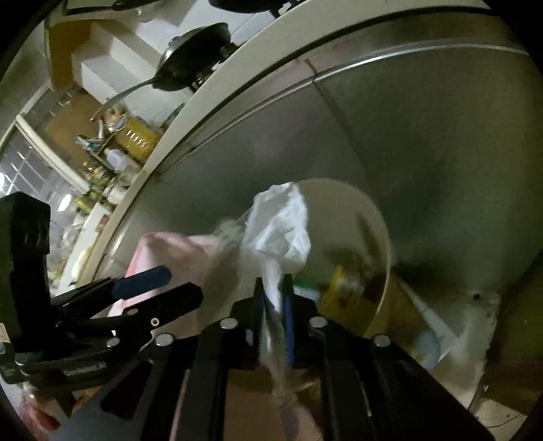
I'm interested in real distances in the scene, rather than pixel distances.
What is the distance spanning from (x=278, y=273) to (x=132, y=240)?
80.2 cm

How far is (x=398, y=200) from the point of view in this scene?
0.29 meters

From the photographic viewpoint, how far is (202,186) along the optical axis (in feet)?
2.01

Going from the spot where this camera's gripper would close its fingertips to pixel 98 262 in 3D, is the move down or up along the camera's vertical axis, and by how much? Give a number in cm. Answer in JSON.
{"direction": "down", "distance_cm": 8.1}

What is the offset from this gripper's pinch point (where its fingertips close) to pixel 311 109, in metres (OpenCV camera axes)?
(0.048, -0.193, 0.100)

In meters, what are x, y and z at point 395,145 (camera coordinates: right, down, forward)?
(0.154, -0.108, 0.211)

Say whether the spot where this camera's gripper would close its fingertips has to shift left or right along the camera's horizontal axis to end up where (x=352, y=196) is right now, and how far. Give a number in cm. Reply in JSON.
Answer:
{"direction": "right", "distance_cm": 6.4}

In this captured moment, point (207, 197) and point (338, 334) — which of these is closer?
point (338, 334)

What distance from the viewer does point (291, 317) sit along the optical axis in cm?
8.1

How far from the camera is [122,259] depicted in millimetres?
655

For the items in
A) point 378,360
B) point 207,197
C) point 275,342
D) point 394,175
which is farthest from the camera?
point 207,197

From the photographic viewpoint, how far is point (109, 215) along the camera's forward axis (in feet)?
3.02

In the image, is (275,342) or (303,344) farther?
(275,342)

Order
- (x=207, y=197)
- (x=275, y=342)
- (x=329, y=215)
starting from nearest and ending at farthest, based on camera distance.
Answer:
(x=275, y=342) < (x=329, y=215) < (x=207, y=197)

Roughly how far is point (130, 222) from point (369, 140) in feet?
2.69

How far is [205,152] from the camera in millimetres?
429

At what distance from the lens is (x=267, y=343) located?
93 mm

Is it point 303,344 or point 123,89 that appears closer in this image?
point 303,344

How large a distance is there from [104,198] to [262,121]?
1.17m

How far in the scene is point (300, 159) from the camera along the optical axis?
326 mm

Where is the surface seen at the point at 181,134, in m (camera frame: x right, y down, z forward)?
(-0.198, -0.211, 0.382)

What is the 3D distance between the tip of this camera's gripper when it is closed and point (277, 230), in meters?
0.04

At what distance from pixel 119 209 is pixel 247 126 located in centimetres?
64.5

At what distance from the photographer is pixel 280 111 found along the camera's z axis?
253mm

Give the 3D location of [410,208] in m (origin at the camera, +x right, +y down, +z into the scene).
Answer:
(0.228, -0.038, 0.289)

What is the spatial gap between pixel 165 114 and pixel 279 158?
3.278 ft

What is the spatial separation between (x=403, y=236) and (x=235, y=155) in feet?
1.24
